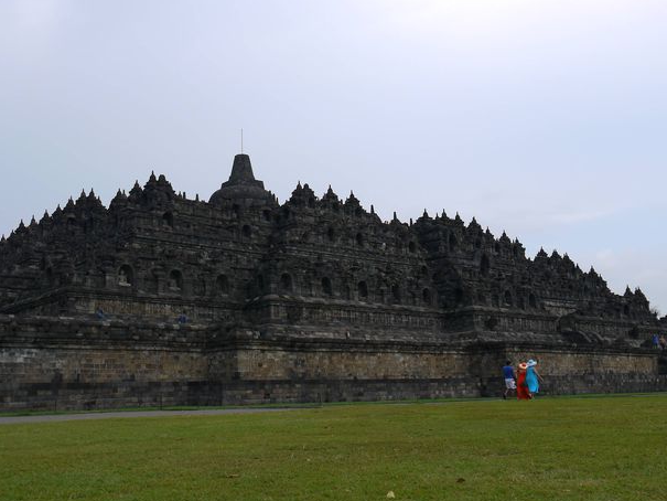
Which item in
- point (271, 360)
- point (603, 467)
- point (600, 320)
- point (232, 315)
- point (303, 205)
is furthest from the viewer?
point (600, 320)

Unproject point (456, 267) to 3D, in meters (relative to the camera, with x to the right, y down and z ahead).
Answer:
(10.60, 1.47, 67.74)

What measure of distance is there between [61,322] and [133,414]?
11125 mm

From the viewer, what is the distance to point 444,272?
67002mm

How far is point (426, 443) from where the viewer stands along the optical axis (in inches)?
610

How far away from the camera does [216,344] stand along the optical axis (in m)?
43.3

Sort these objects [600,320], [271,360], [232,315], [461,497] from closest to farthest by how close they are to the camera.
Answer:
[461,497] < [271,360] < [232,315] < [600,320]

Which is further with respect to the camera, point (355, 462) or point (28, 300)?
point (28, 300)

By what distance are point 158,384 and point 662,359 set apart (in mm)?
48079

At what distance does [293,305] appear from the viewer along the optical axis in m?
53.2

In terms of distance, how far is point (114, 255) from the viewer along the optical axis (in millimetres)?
48568

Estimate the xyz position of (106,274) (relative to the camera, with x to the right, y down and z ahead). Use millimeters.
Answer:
(-14102, 1478, 47886)

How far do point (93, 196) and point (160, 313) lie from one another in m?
19.5

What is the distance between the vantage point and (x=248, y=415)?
26179mm

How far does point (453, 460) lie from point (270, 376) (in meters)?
31.6

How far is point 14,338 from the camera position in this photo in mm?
36185

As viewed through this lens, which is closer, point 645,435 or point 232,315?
point 645,435

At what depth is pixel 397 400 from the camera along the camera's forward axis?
4390 centimetres

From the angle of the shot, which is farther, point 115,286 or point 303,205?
point 303,205

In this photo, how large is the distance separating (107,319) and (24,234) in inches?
1096

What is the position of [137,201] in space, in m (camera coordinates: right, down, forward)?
(-14.23, -3.55, 55.93)

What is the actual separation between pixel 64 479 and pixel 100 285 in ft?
123

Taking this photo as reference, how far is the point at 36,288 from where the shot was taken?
5194 centimetres
